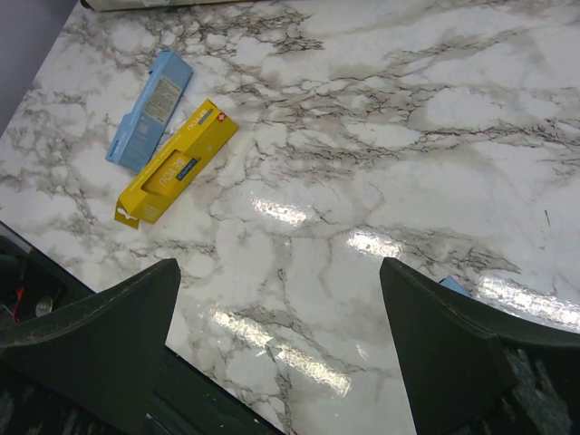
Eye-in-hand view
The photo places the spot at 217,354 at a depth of 355 mm.
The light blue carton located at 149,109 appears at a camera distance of 448 mm.
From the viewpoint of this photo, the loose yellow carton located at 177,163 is 412 mm away.
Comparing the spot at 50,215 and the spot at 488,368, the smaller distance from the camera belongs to the spot at 488,368.
